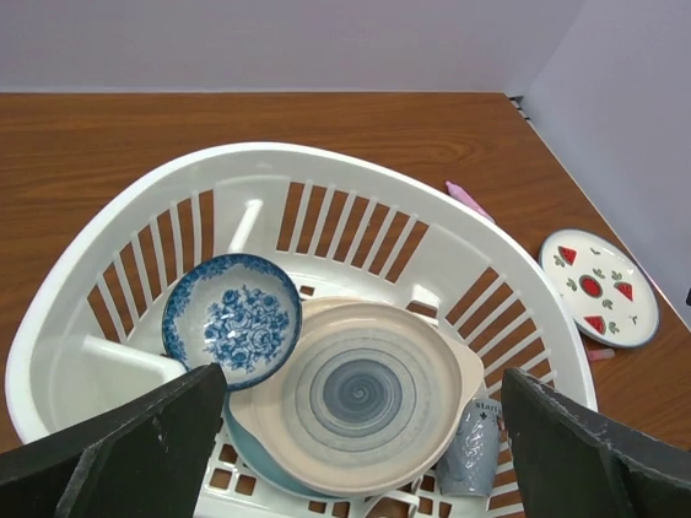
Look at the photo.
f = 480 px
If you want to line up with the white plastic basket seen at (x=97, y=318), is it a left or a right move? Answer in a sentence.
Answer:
The white plastic basket seen at (x=97, y=318) lies to the gripper's left.
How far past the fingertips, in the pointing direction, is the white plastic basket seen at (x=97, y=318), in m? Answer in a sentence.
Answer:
The remaining forward travel before the fingers are even with the white plastic basket seen at (x=97, y=318) is 0.156 metres.
